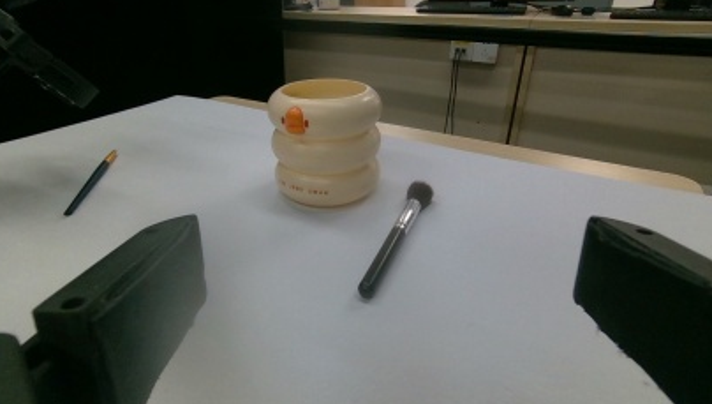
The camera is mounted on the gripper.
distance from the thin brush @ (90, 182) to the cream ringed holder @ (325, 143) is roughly 262 millimeters
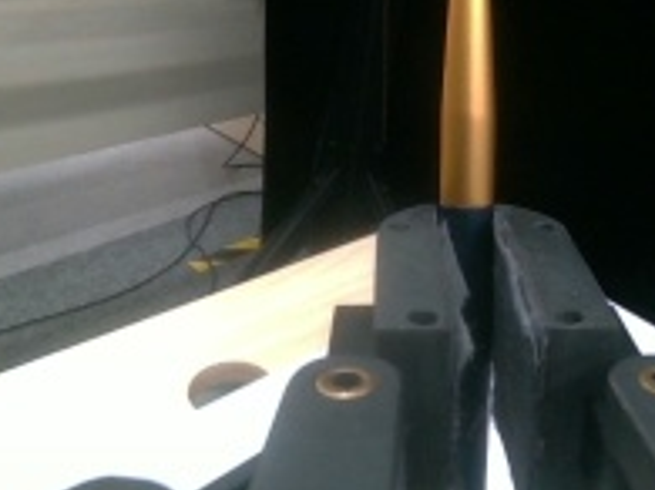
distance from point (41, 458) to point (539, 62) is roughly 1015 millimeters
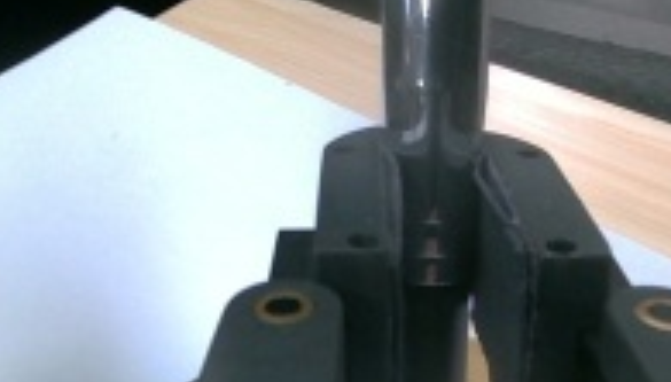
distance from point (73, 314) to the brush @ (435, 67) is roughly 295 millimeters
